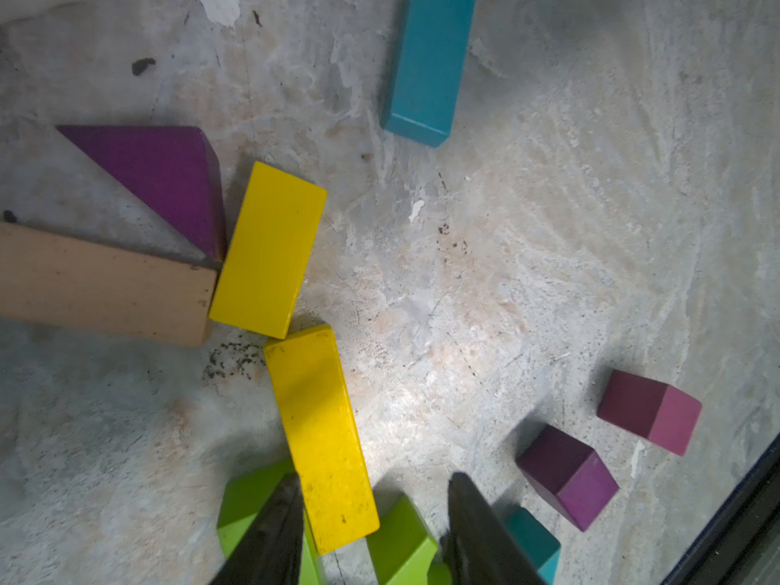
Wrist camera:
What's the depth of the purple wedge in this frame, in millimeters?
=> 106 mm
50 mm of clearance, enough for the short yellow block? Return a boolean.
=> True
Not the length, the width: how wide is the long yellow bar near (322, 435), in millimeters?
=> 29 mm
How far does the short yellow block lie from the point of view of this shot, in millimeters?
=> 130 mm
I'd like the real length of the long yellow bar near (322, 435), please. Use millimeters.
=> 91 mm
